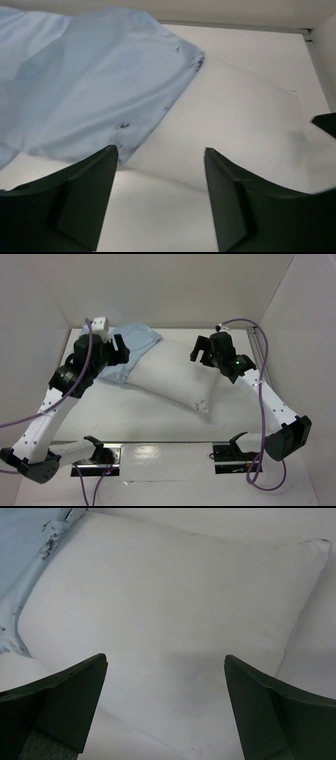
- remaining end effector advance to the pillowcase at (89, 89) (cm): 17.9
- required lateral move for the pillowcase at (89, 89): left
